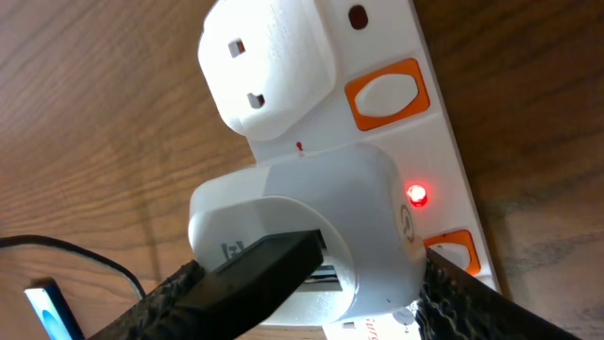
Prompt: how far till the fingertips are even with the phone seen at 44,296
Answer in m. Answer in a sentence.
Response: The forward offset of the phone seen at 44,296 from the gripper's fingertips along the tool axis is 0.162 metres.

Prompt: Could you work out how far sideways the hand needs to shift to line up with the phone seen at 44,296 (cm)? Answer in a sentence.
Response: Centering the tool tip on the phone seen at 44,296 calls for a sideways translation of 26.9 centimetres to the left.

